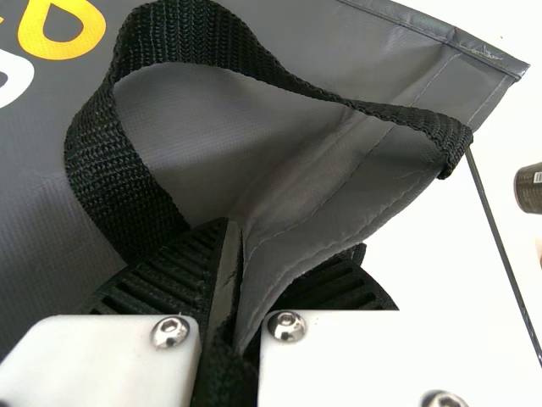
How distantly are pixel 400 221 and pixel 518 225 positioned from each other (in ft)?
0.85

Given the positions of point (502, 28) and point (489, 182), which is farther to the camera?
point (502, 28)

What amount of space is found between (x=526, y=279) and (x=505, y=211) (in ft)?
0.35

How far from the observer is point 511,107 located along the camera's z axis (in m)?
0.59

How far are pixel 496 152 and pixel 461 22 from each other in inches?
9.53

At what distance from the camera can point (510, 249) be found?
497mm

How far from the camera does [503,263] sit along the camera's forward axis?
48.4 centimetres

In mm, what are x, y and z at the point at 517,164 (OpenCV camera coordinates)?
(419, -58, 556)

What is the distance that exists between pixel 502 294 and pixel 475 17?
0.50 meters

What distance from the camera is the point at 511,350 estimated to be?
0.45 m

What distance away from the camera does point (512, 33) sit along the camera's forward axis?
65.5cm

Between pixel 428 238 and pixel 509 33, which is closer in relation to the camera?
pixel 428 238

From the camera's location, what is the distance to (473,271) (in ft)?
1.48

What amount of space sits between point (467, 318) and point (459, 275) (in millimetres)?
54

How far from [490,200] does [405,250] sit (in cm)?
20.8

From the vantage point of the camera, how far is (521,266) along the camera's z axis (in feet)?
1.64

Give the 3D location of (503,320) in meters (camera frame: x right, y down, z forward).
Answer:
(0.325, 0.170, 0.457)

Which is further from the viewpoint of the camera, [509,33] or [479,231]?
[509,33]

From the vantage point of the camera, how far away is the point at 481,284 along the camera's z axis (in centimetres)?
45.2

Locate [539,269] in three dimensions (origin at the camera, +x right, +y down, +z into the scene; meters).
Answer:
(0.425, 0.112, 0.518)

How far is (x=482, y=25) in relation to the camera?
2.008 feet
